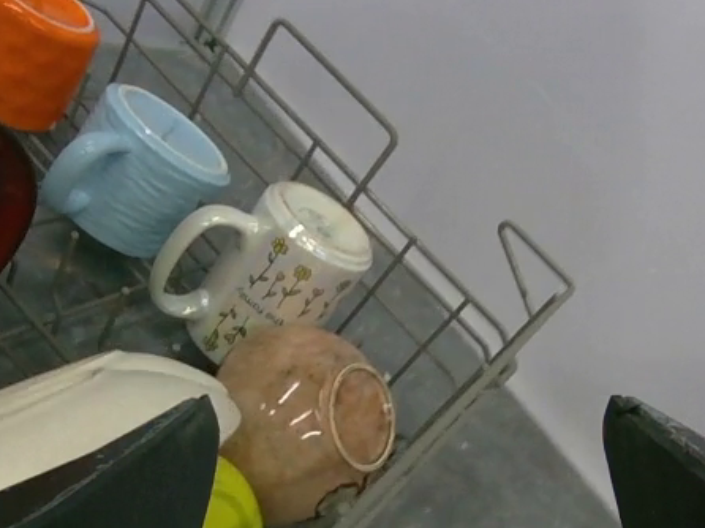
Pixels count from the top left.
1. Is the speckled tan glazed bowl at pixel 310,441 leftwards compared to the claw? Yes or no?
Yes.
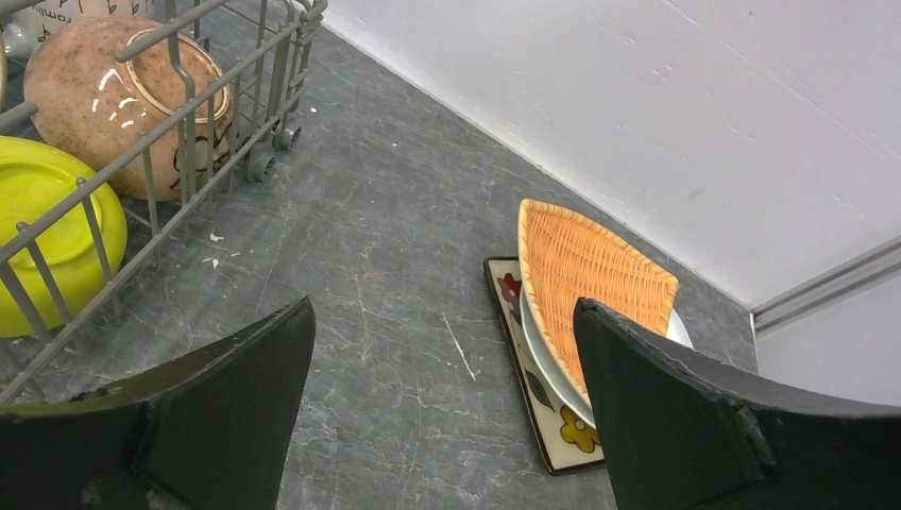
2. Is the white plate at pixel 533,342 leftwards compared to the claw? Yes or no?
No.
